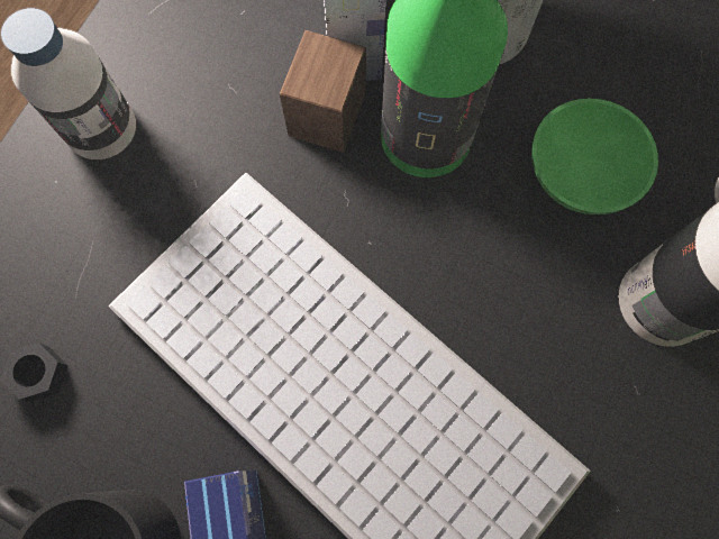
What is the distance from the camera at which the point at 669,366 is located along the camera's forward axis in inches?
18.13

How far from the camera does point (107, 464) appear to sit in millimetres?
443

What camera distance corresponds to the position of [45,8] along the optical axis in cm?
131.4

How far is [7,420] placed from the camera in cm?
45.1

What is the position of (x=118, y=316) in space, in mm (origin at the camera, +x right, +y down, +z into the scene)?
(-159, 31, 458)

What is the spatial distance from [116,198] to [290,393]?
192 mm

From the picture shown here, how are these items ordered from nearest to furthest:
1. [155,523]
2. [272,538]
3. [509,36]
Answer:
1. [155,523]
2. [272,538]
3. [509,36]

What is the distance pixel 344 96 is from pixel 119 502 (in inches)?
10.89

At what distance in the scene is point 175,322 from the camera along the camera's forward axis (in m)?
0.45

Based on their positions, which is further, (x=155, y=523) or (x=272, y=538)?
(x=272, y=538)

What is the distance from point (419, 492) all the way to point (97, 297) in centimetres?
25.1

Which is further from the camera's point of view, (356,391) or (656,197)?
(656,197)

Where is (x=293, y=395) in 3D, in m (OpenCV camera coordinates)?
(-0.042, 0.080, 0.439)

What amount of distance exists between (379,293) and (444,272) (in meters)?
0.05

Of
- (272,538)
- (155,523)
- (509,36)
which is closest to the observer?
(155,523)

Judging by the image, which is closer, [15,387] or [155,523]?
[155,523]

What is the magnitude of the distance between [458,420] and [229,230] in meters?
0.20

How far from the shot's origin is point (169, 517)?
42.3 centimetres

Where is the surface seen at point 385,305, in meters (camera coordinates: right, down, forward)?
(0.017, 0.024, 0.458)

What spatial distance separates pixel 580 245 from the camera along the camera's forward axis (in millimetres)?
484

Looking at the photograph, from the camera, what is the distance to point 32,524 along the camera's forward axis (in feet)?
1.19

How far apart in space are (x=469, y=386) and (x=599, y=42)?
11.34 inches

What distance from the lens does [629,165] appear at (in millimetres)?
490
